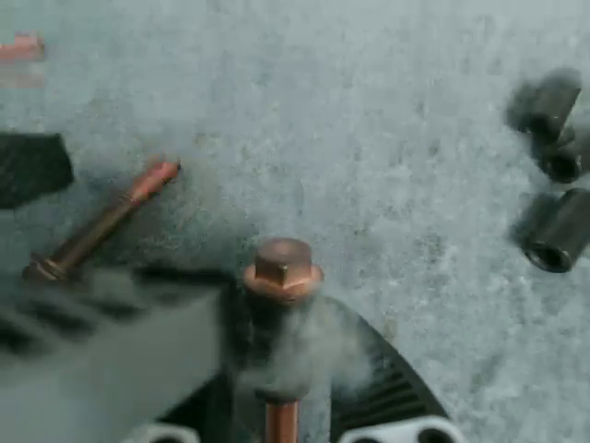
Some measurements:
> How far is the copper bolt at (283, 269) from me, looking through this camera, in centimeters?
About 9.5 centimeters
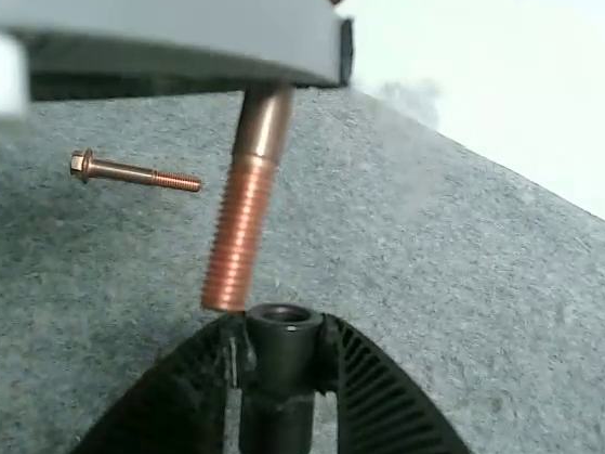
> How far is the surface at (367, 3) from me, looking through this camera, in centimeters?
About 44.5 centimeters
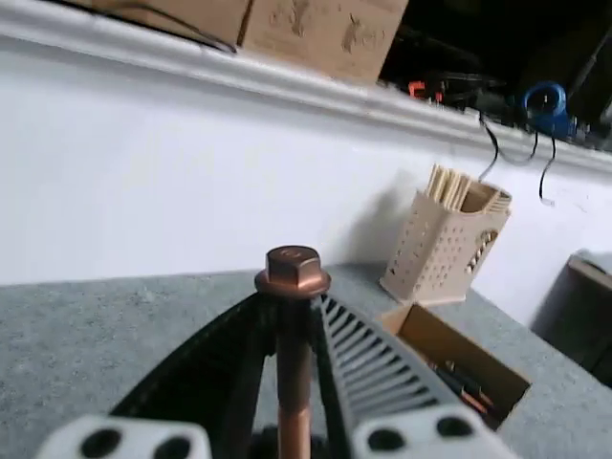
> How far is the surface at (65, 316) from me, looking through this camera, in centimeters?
About 40.7 centimeters
